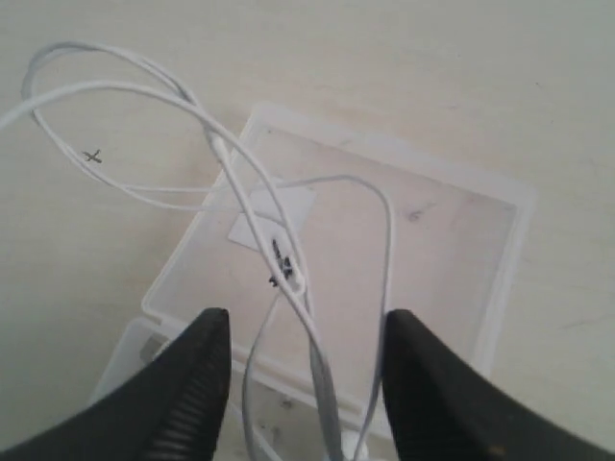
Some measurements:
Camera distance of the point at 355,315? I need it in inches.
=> 6.6 in
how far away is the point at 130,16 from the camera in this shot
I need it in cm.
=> 23.8 cm
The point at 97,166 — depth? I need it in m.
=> 0.202 m
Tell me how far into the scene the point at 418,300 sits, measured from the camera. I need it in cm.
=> 16.8 cm
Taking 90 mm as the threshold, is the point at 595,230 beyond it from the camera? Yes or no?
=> Yes
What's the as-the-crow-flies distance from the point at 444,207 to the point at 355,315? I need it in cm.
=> 5.5 cm
